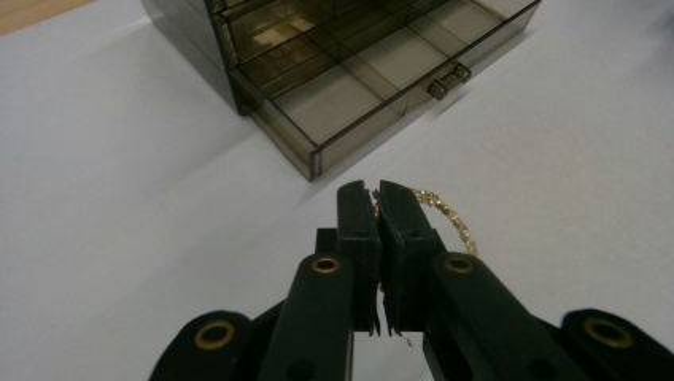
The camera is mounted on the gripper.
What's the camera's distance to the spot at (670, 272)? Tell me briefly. Estimated at 7.1 inches.
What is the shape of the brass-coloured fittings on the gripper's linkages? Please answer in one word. Round
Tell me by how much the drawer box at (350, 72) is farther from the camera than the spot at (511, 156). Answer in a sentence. It's 1.3 inches farther away.
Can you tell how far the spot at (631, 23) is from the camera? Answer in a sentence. That's 11.6 inches.
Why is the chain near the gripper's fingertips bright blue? The chain near the gripper's fingertips is gold-coloured, not bright blue.
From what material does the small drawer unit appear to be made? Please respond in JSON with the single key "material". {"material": "plastic"}
